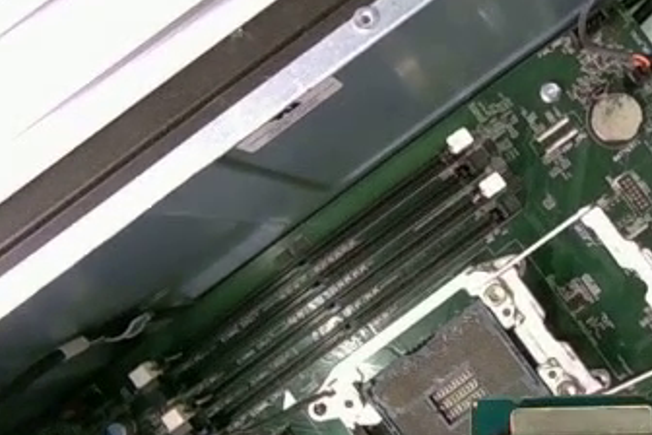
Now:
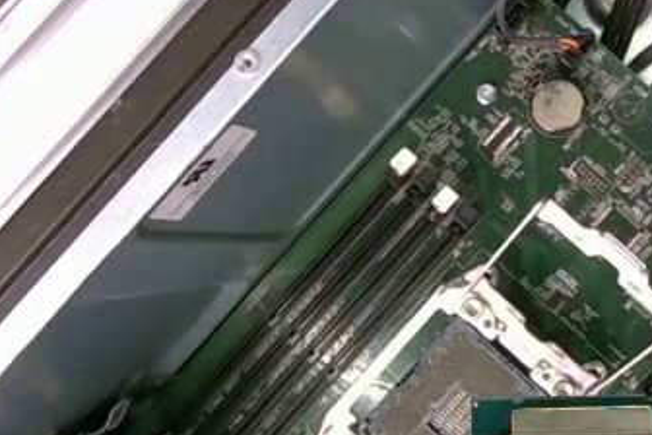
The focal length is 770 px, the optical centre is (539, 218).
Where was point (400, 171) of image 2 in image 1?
[455, 149]
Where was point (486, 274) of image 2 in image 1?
[515, 265]
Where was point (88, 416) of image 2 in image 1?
[109, 322]
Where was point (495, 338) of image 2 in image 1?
[511, 328]
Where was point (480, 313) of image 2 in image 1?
[501, 301]
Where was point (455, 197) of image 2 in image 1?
[502, 184]
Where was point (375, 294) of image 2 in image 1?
[404, 262]
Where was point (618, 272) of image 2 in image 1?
[646, 288]
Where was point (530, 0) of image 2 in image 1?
[611, 11]
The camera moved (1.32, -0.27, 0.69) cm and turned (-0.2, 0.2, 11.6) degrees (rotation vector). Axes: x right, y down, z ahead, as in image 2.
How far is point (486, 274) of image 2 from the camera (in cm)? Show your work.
Same point in image 1: (515, 265)
Lens distortion: small
With the camera's turn undone = (515, 265) rotated by (0.2, -0.2, -11.6) degrees = (522, 266)
Parallax in x = 522 - 486 = 36 px
Pixels from centre = 522 - 539 = -17 px
Depth = (focal length · move right - pixels from centre · move ahead) / parallax = (770 · 1.32 - (-17) · 0.69) / 36 = (1016.4 - (-11.73)) / 36 = 1028.13 / 36 = 28.6 cm
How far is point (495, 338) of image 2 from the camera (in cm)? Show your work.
Same point in image 1: (511, 328)
Lens distortion: small
With the camera's turn undone = (511, 328) rotated by (0.2, -0.2, -11.6) degrees = (531, 329)
Parallax in x = 531 - 495 = 36 px
Pixels from centre = 531 - 539 = -8 px
Depth = (focal length · move right - pixels from centre · move ahead) / parallax = (770 · 1.32 - (-8) · 0.69) / 36 = (1016.4 - (-5.52)) / 36 = 1021.92 / 36 = 28.4 cm
